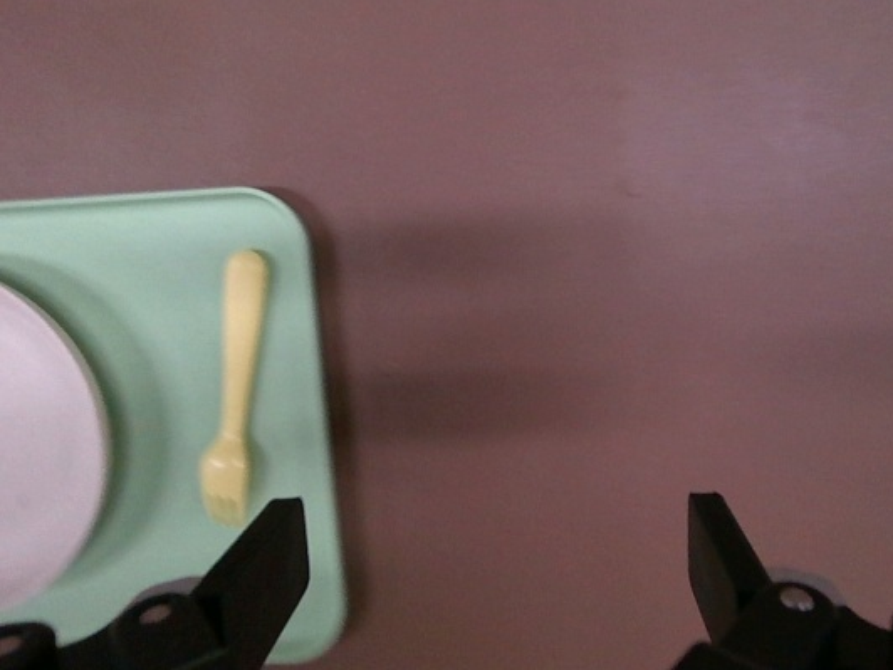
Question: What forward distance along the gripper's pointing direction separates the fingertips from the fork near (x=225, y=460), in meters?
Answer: 0.189m

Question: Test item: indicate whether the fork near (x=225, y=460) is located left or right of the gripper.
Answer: left

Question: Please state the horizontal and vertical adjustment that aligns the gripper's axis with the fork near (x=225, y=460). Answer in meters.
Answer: left: 0.163m, down: 0.069m

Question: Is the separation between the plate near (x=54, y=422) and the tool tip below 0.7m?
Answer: yes

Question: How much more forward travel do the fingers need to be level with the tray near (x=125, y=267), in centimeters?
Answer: 19.9cm

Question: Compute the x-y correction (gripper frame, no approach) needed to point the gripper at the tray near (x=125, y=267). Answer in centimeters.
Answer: left: 21.7cm, up: 3.8cm

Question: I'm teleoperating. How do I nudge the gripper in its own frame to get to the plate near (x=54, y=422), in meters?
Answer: left: 0.266m, down: 0.051m, forward: 0.202m

